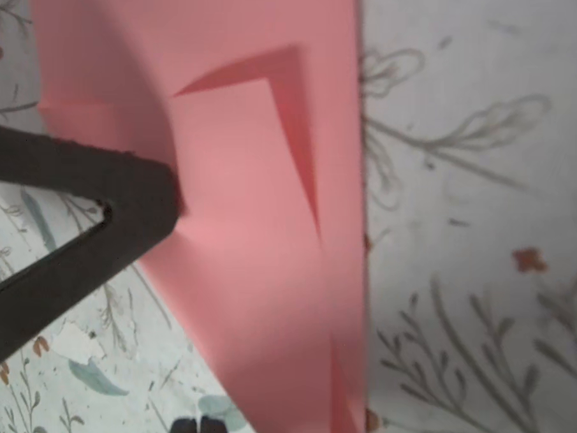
Compared with the surface at (65, 278), is the surface at (16, 370) closer to the camera?
nope
Range to the surface at (148, 355)? (in centimetres) Answer in a sentence.
From the viewpoint of this photo, the surface at (148, 355) is 12.2 centimetres away.
What's the range from the camera to the surface at (488, 37)? (in centimetres) Answer in a sentence.
From where the picture was taken, the surface at (488, 37) is about 6.8 centimetres away.
the surface at (367, 195) further than 10 centimetres from cam
nope
